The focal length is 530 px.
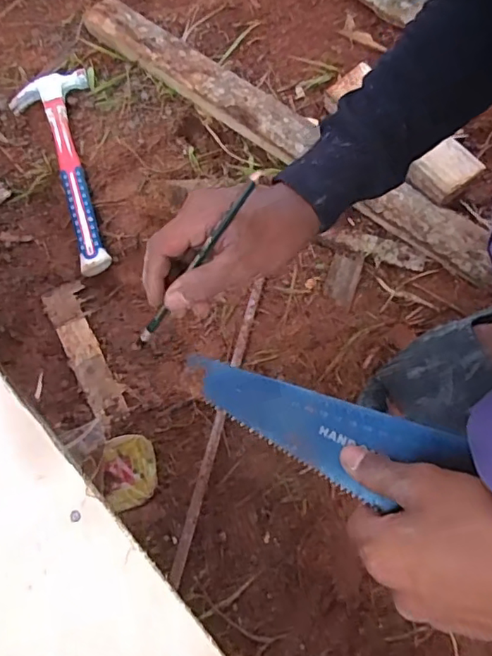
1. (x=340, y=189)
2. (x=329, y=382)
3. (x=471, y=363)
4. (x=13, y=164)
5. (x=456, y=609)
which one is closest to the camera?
(x=456, y=609)

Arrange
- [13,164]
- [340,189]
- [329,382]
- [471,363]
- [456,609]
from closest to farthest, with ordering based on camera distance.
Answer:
[456,609] < [340,189] < [471,363] < [329,382] < [13,164]

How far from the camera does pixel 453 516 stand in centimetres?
30.4

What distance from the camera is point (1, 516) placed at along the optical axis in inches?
13.11

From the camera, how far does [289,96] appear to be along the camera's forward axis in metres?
0.627

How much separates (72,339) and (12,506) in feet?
0.813

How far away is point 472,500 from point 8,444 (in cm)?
26.9

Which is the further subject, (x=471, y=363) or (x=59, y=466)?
(x=471, y=363)

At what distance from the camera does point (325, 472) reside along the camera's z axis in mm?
387

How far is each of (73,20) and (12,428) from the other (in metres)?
0.580

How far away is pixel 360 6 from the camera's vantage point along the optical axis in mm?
661

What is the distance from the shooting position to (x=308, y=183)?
375 millimetres

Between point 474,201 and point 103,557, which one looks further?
point 474,201

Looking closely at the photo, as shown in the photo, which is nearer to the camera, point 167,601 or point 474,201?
point 167,601

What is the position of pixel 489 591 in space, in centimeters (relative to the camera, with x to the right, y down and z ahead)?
(11.5, 12.2, 29.7)

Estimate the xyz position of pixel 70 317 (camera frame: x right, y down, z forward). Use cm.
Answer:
(-19.1, -1.6, 56.6)

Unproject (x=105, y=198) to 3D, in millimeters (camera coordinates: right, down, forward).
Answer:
(-164, -153, 588)

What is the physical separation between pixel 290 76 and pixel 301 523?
500 mm

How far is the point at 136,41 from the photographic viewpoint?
61.2 cm

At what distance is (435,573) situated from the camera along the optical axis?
308 millimetres

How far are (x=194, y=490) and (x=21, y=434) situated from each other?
0.205m

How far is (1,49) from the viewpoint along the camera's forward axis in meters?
0.626

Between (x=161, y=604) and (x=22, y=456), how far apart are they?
118 millimetres
